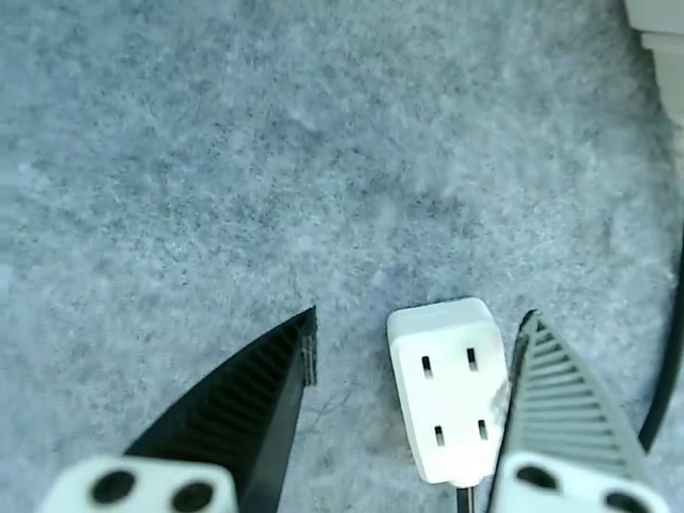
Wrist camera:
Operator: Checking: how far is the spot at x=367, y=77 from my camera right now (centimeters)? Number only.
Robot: 12.2
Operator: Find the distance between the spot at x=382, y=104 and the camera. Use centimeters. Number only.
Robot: 12.4
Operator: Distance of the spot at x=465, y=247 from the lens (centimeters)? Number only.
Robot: 13.7
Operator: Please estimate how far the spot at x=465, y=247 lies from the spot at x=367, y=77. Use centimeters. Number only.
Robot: 5.4
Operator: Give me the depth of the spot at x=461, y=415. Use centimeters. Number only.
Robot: 13.2
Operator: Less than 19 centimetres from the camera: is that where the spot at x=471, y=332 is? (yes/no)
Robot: Yes
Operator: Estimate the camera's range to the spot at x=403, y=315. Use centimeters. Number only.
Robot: 13.9
